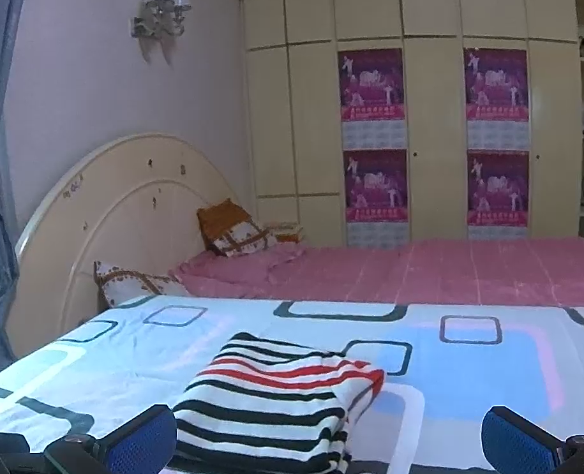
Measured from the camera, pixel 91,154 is 150.5 cm away.
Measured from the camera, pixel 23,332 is 118.3 cm away.
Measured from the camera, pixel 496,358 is 63.8 cm away.
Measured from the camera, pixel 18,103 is 125.5 cm away.
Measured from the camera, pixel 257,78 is 283.2 cm away.
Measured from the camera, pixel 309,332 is 79.7 cm away.
